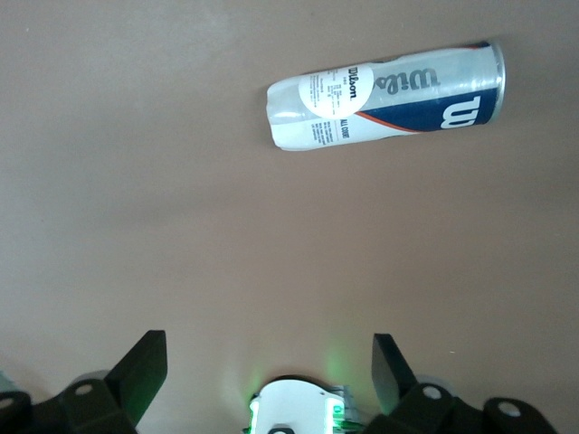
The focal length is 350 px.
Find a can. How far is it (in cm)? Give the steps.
Location: (447, 88)
Edge pixels: (269, 119), (505, 78)
Apparent size = sqrt((505 - 269)^2 + (119 - 78)^2) = 240 px
Real size: about 20.9 cm
Distance = focal length * real size / apparent size = 350 * 20.9 / 240 = 30.5 cm
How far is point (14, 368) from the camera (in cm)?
76.6
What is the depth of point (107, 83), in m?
0.410
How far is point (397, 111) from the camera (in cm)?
31.8
